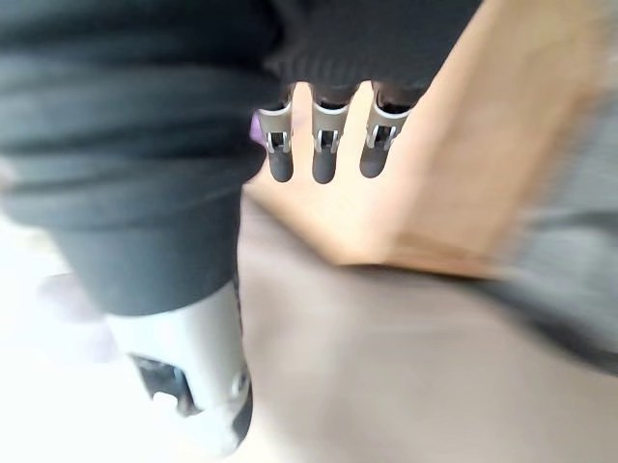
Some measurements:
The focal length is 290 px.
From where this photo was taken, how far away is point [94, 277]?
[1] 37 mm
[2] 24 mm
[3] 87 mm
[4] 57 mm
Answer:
4
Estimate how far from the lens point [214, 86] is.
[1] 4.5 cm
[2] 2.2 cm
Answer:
1
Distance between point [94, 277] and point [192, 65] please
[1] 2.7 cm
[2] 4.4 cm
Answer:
2
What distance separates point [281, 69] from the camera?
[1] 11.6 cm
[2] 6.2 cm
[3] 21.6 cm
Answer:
2
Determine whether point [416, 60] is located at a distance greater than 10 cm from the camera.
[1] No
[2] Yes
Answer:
1
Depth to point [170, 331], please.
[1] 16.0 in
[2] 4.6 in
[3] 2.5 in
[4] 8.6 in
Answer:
3
